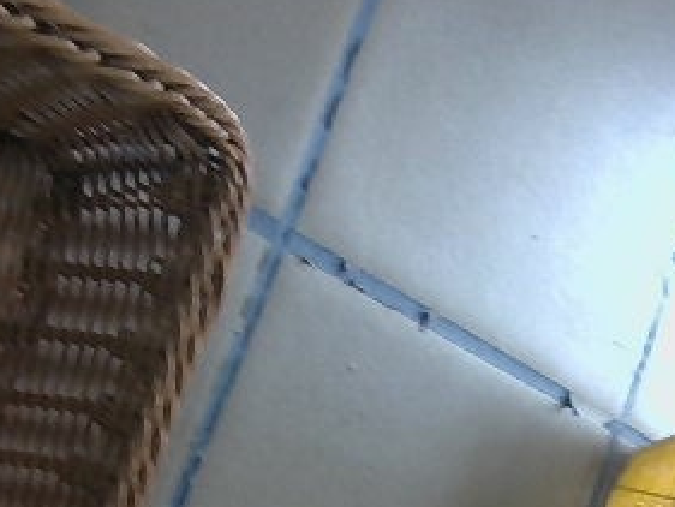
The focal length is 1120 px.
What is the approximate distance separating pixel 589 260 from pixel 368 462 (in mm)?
230

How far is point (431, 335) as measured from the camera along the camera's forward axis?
599mm

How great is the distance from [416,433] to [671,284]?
307 mm

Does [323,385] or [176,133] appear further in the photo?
[323,385]

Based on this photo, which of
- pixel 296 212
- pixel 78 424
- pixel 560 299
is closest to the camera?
pixel 78 424

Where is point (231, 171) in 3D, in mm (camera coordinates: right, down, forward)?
(-35, -27, 377)

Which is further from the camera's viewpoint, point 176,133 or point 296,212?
point 296,212

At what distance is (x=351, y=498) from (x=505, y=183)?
0.647ft

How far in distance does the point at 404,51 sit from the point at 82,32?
0.242 metres

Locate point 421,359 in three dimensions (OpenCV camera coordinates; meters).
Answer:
(0.045, 0.057, 0.595)

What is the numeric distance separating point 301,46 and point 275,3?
0.024 meters

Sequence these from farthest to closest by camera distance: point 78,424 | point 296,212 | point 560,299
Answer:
point 560,299, point 296,212, point 78,424

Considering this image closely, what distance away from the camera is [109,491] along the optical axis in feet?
1.214

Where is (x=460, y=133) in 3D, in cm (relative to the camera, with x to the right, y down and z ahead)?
(6.4, -6.3, 58.9)

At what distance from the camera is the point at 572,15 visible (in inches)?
25.74

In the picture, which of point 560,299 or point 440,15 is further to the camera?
point 560,299

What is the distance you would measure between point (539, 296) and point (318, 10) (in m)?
0.259

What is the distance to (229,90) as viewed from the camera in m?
0.466

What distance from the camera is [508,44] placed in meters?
0.611

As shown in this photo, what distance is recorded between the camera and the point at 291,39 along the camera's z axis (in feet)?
1.600

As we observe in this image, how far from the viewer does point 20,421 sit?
1.261 ft

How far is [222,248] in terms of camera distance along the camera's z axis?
0.382 m

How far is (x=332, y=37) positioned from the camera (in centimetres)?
50.7
